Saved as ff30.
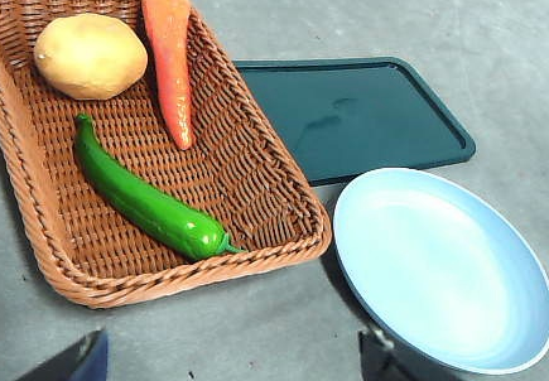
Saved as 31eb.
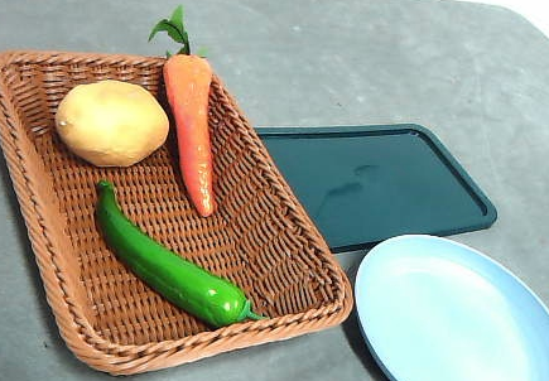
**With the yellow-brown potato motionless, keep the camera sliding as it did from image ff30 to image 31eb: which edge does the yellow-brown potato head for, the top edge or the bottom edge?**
the bottom edge

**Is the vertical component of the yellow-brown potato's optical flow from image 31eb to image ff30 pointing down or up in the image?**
up

